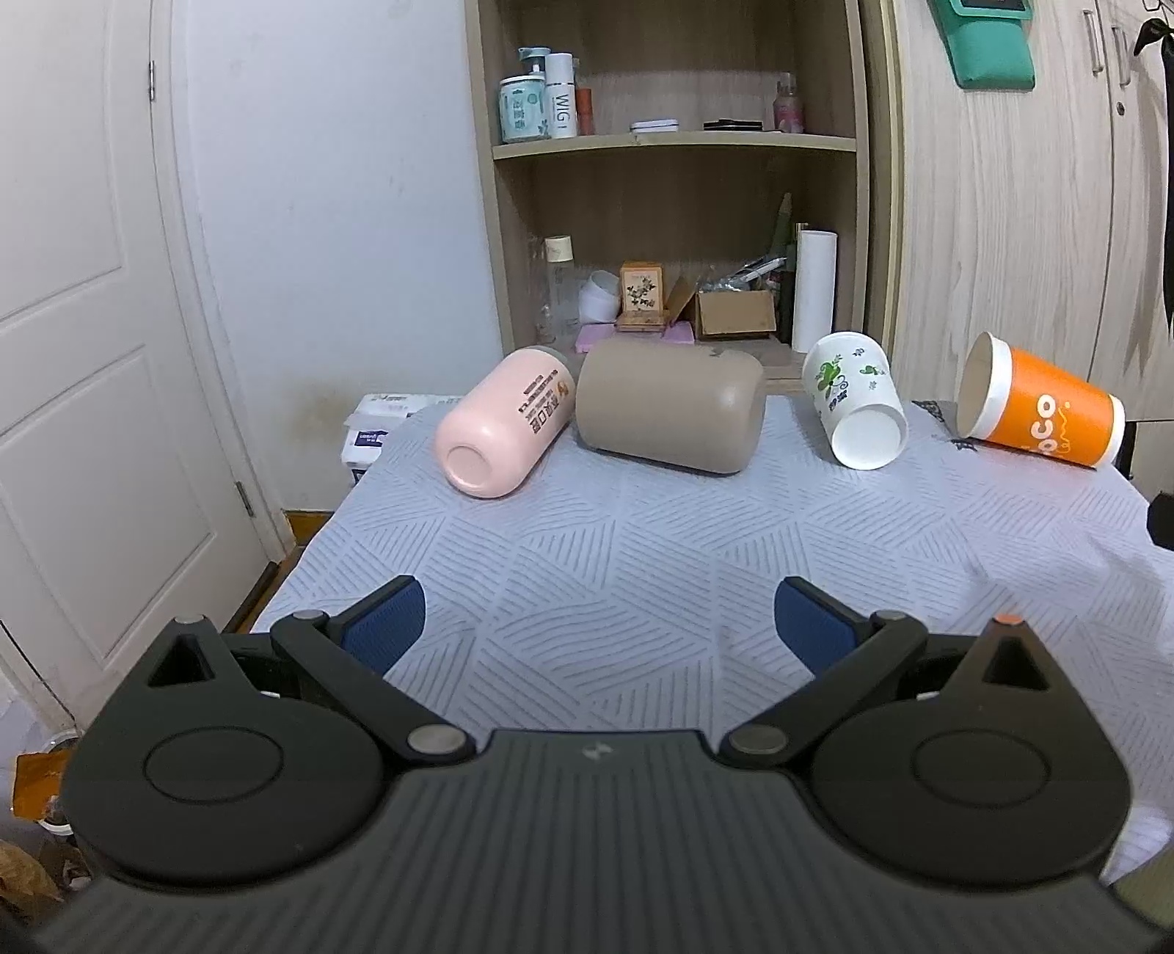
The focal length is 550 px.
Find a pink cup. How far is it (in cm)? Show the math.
Pixel: (505, 429)
Opposite edges: (473, 388), (543, 454)
Apparent span = sqrt((543 - 473)**2 + (454 - 388)**2) = 96 px
Real span ~ 5.8 cm
Depth = focal length * real span / apparent span = 550 * 5.8 / 96 = 33.2 cm
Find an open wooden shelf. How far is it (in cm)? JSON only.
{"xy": [674, 140], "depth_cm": 58.3}
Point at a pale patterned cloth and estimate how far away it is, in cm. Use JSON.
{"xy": [660, 573], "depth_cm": 26.2}
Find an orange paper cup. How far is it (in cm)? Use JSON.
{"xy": [1043, 411], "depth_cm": 28.9}
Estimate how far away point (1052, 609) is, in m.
0.20
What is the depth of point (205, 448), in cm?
108.8
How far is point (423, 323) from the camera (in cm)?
109.3
